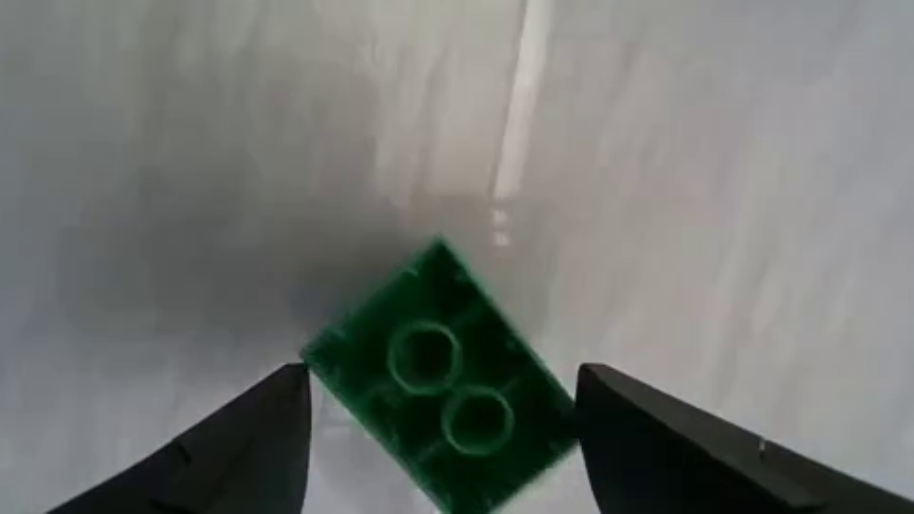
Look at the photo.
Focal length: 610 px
From the end effector fingertips to the small green block @ column 440, row 388 it is 0.5cm.
